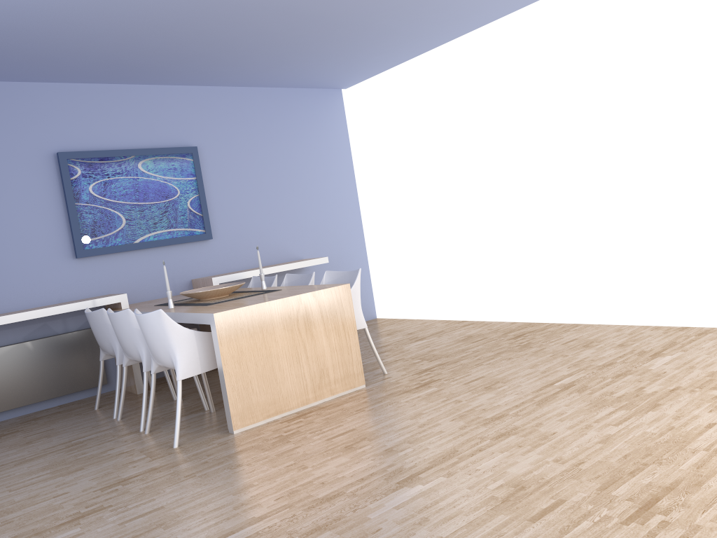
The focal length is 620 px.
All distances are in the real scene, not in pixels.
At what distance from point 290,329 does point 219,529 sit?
1.61m

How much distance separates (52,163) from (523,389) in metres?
4.22

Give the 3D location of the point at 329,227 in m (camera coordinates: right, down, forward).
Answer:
(-0.33, -0.47, 6.98)

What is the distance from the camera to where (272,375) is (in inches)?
149

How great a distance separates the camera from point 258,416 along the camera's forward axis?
373 centimetres

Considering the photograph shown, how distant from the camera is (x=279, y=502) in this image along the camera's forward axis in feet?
8.46

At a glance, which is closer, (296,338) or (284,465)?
(284,465)

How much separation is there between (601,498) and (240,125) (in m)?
5.17

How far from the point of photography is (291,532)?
90.7 inches

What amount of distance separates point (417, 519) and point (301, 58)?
4.53 m

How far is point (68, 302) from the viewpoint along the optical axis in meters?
5.18

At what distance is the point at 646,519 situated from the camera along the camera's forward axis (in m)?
2.01

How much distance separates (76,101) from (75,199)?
2.85ft

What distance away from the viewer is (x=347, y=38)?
17.4 ft

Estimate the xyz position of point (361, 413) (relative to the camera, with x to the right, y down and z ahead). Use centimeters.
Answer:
(2, 85, 364)

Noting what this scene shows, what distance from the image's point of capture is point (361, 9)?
4.67 metres

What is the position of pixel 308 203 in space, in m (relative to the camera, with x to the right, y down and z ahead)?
(-0.55, -0.72, 6.82)

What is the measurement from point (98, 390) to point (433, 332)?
9.65 feet

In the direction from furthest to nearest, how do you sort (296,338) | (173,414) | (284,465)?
(173,414) → (296,338) → (284,465)

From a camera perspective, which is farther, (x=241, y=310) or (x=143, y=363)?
(x=143, y=363)

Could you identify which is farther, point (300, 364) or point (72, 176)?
point (72, 176)

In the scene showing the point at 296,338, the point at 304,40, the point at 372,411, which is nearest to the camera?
the point at 372,411

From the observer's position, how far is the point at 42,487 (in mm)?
3215
